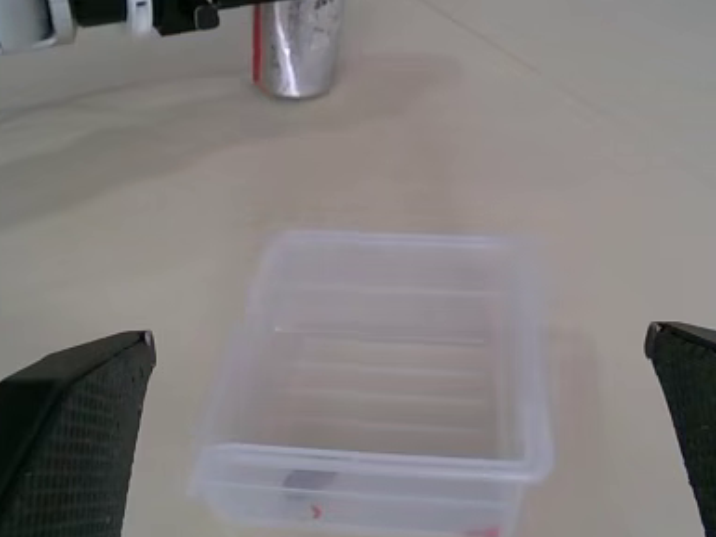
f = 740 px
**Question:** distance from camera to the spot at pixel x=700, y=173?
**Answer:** The spot at pixel x=700, y=173 sits about 38.5 centimeters away.

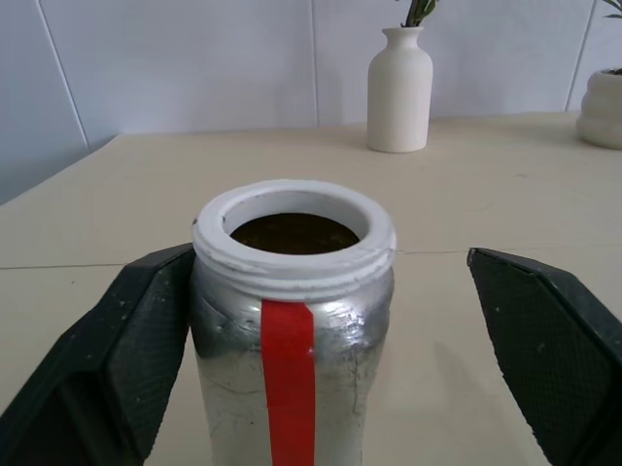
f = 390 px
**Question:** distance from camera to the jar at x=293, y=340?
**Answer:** The jar at x=293, y=340 sits about 6.6 centimeters away.

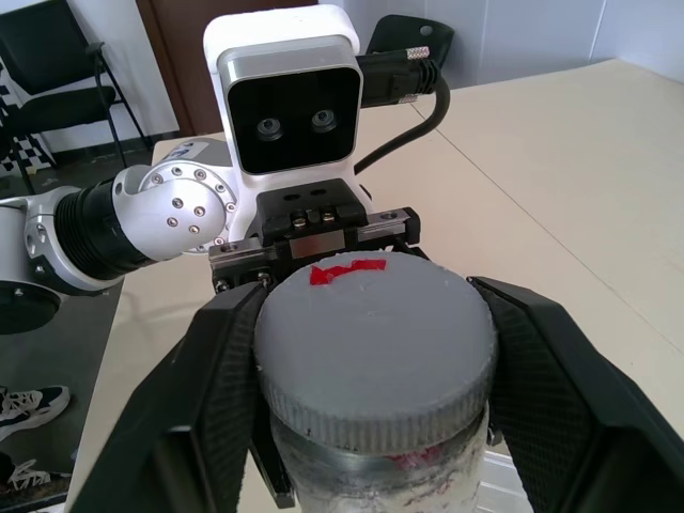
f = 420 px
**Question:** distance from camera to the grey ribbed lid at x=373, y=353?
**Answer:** The grey ribbed lid at x=373, y=353 sits about 7.5 centimeters away.

